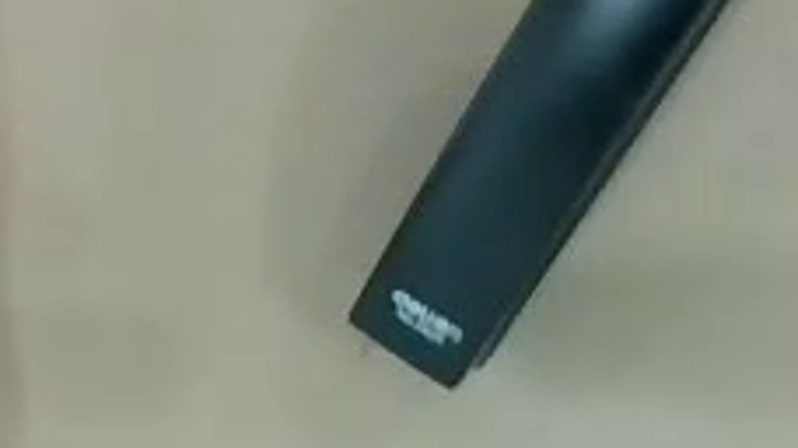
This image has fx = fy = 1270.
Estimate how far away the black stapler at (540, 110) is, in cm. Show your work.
Actual span ≈ 3.0 cm
Endpoints: (486, 74), (617, 162)
Span in pixels = √((617 − 486)² + (162 − 74)²) = 158 px
Distance = focal length × actual span ÷ span in pixels = 1270 × 3.0 ÷ 158 = 24.1 cm
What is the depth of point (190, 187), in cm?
29.7
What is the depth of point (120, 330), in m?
0.312
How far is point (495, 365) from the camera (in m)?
0.299
